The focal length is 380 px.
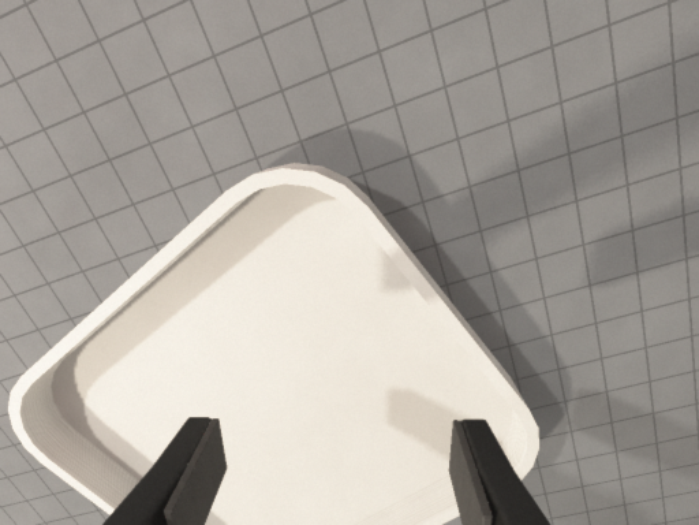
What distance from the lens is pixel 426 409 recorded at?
201 mm

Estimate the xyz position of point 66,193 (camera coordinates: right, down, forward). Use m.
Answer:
(-0.131, -0.032, 0.174)

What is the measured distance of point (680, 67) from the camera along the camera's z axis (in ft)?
0.476

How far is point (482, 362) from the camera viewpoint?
167 mm

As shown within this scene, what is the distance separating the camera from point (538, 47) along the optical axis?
145 mm

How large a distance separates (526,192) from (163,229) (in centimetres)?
16.6

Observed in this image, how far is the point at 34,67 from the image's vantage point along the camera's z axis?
156mm

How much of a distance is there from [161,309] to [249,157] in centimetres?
8.9

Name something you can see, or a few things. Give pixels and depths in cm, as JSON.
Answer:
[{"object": "tray", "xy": [277, 367], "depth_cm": 19.6}]

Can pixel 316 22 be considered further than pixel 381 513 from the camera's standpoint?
No

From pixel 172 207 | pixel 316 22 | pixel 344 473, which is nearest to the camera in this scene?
pixel 316 22

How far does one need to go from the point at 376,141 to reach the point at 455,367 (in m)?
0.117

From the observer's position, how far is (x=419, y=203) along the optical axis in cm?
16.7

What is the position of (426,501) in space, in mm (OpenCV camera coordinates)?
(43, 134, 211)

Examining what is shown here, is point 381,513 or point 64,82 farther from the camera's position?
point 381,513

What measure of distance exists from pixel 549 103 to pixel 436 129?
1.79 inches

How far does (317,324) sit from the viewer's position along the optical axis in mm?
187

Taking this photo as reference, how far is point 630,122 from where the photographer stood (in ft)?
0.499
